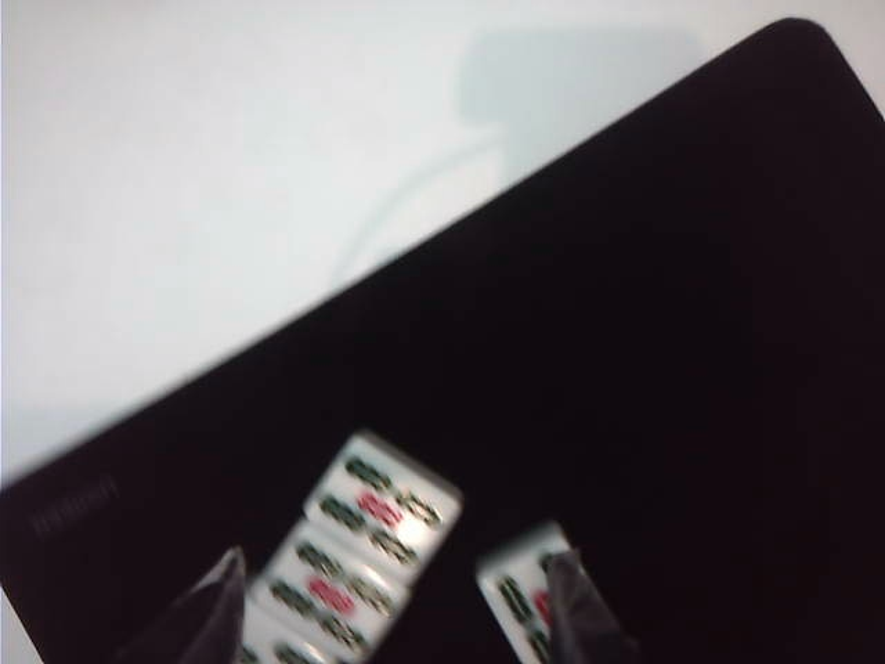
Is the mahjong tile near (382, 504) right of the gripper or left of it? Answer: left
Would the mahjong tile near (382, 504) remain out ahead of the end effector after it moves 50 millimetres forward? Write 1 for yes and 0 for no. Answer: 1
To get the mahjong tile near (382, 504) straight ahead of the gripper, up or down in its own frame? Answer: down
